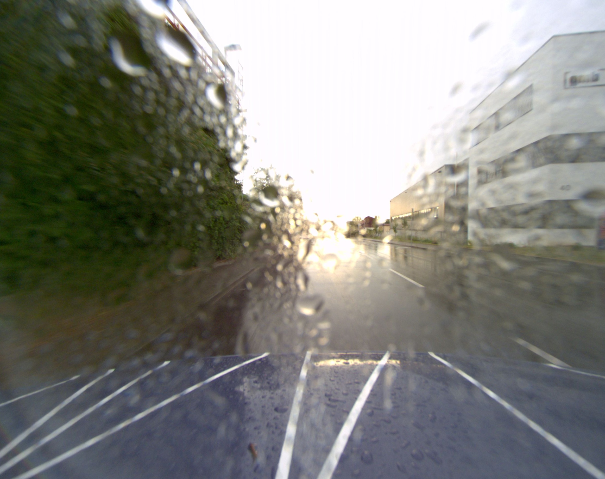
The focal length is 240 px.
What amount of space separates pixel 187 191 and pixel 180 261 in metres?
3.45

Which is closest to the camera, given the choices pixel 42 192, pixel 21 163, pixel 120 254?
pixel 21 163

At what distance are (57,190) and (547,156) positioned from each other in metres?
20.8

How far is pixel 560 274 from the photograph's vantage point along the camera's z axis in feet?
42.7

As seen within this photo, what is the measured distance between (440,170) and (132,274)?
1226 inches

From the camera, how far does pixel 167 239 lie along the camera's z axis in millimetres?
6993

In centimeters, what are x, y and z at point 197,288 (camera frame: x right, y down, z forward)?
(-286, 134, 663)

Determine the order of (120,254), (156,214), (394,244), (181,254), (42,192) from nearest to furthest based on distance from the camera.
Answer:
(42,192) < (156,214) < (120,254) < (181,254) < (394,244)

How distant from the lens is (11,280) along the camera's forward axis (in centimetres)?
314

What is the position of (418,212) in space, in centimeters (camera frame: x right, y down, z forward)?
(1826, -429, 3641)

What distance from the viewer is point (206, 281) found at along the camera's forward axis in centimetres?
751

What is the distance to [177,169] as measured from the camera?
5.05m

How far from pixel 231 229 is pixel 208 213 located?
1.70m

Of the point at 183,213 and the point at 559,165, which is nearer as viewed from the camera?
the point at 183,213

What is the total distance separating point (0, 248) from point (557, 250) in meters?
19.2

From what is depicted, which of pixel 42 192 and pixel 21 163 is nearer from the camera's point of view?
pixel 21 163

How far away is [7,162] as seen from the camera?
10.2 feet

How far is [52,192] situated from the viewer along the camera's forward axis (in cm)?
403

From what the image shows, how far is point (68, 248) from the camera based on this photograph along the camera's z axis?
12.9ft

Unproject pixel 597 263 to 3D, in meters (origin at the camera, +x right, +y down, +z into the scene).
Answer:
(11.61, 0.92, 9.01)

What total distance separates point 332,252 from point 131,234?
44.7 ft

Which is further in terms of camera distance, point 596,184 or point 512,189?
point 512,189

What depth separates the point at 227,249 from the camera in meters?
10.6
